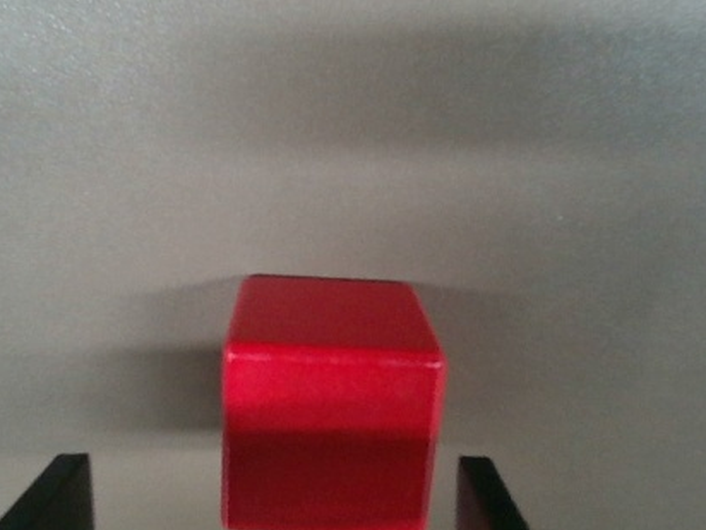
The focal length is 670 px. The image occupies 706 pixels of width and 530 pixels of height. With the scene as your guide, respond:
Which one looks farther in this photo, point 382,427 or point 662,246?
point 662,246

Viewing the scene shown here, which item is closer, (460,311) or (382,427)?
(382,427)

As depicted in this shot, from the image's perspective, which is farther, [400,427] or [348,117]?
[348,117]

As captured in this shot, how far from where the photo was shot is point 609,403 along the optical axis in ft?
0.711

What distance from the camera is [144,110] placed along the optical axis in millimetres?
180

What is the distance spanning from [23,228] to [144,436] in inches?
2.97

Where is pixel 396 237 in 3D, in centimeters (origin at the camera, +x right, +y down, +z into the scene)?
(1.3, -0.8, 19.6)

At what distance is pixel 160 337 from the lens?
0.201m

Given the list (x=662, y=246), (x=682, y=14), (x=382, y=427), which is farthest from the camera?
(x=662, y=246)

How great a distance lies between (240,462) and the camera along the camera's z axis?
15.9 cm

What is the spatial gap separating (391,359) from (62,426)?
119 mm

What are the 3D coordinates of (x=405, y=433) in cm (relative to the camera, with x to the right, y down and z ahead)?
(1.2, 4.0, 15.9)

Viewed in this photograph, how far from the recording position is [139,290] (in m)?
0.196

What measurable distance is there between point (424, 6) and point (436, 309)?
0.087 metres

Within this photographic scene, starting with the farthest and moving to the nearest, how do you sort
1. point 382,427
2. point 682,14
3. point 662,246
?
point 662,246 > point 682,14 > point 382,427

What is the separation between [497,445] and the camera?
0.219 metres

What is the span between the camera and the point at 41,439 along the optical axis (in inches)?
8.24

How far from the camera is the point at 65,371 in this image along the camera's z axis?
20.2 centimetres

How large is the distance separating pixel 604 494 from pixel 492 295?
83 mm

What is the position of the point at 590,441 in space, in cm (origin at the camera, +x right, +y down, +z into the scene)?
(7.7, 5.7, 22.1)

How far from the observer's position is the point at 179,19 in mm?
173

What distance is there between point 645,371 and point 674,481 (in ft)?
0.143

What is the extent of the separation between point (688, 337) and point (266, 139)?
14.3cm
